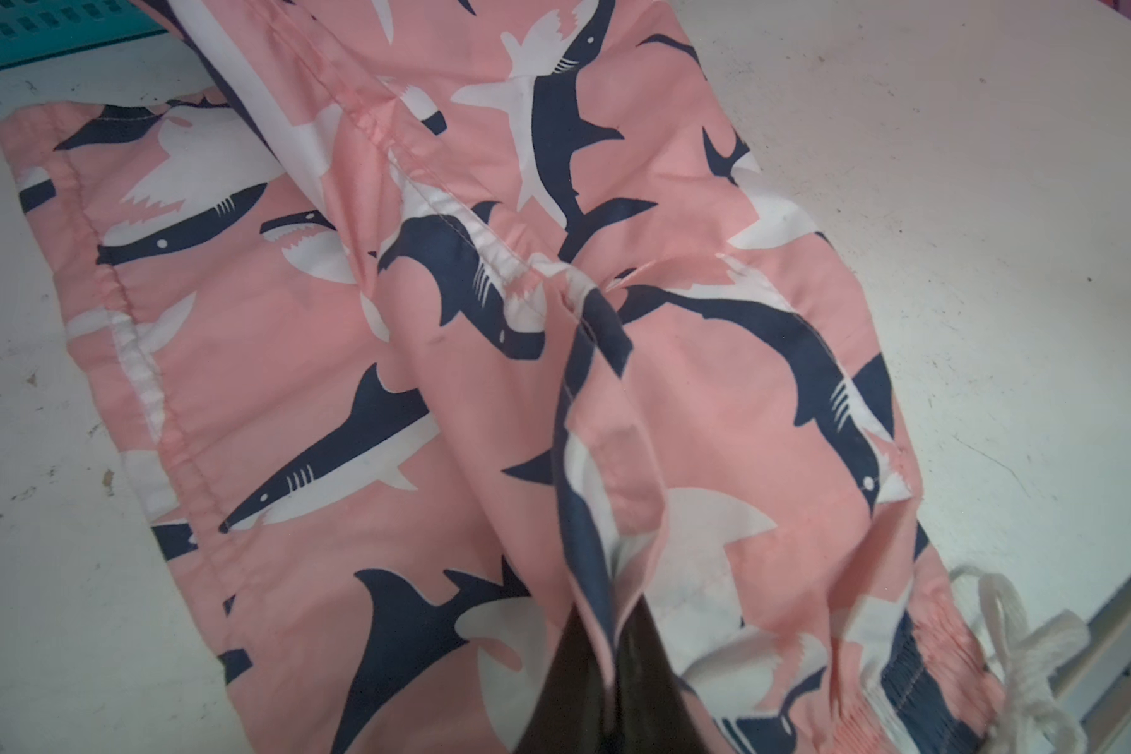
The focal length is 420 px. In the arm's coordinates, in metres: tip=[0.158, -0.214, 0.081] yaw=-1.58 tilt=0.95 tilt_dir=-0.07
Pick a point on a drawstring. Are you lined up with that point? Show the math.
Drawstring: at (1032, 653)
Going straight down, the gripper lands at: (607, 612)
Error right in the picture ≈ 0.160 m
Error up in the picture ≈ -0.013 m
Picture right, in the arm's axes = (cos(yaw), sin(yaw)) = (cos(-1.58), sin(-1.58)) = (-0.009, -1.000)
Picture up, in the arm's axes = (-sin(yaw), cos(yaw)) = (1.000, -0.009)
Move = error right × picture right + error up × picture up = 0.160 × (-0.009, -1.000) + (-0.013) × (1.000, -0.009) = (-0.014, -0.160) m
Goal = tip + move = (0.158, -0.214) + (-0.014, -0.160) = (0.144, -0.374) m
Length of the move = √((-0.014)² + (-0.160)²) = 0.161 m
Lined up (within 0.02 m)? 0.161 ≥ 0.02, so no
